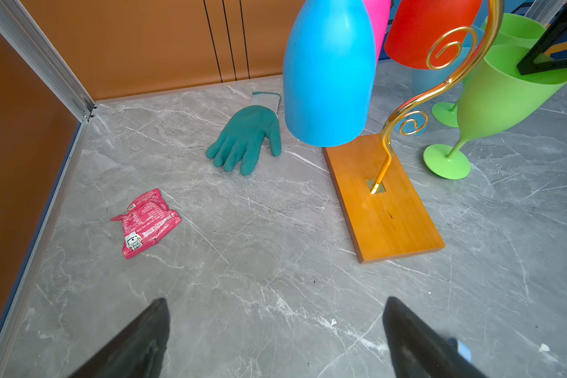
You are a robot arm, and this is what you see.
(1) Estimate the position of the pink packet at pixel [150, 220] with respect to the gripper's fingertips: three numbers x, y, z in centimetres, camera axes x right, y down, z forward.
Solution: (-19.6, 0.7, 26.2)
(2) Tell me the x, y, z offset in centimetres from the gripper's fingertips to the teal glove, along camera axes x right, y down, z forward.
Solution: (-4.5, -16.2, 36.7)
